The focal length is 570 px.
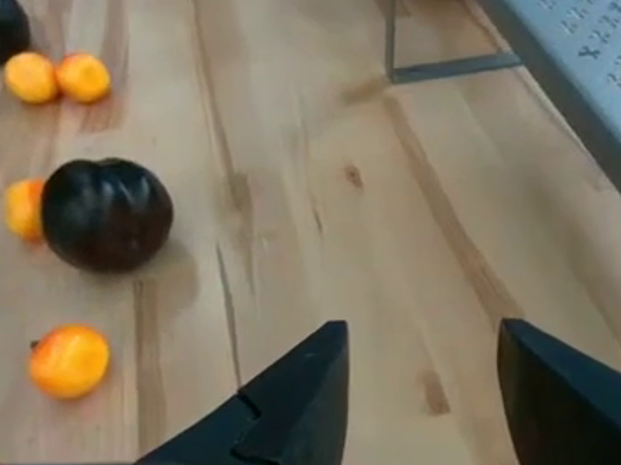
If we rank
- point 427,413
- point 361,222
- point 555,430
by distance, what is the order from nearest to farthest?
point 555,430
point 427,413
point 361,222

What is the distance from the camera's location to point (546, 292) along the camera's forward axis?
0.28 metres

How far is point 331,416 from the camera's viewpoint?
0.270 ft

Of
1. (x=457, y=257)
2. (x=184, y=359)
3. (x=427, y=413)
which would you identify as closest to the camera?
(x=427, y=413)

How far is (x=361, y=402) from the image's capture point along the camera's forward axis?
249mm

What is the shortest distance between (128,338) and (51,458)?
0.06 m

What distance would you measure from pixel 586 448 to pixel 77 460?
0.764ft

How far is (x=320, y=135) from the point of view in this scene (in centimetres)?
37.3

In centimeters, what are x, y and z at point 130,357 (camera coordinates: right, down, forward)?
(-8.4, 5.9, 27.7)

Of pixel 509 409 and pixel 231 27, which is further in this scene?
pixel 231 27

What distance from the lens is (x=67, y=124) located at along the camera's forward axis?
40.0cm

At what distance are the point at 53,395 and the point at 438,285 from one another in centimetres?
18.4

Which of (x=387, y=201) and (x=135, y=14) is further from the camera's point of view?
(x=135, y=14)

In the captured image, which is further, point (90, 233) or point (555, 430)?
point (90, 233)

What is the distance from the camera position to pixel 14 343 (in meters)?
0.29

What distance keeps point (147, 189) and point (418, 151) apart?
165 mm

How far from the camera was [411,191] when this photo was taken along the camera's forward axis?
1.091 ft

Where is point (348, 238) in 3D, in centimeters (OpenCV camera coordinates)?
(2.2, 0.4, 31.2)

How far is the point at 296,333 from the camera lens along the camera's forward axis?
0.28 m

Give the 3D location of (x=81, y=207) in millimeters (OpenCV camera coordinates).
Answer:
(-104, -11, 275)

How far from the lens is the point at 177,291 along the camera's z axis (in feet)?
0.98

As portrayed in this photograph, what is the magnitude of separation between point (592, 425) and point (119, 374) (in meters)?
0.24

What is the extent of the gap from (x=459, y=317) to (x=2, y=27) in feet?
1.25
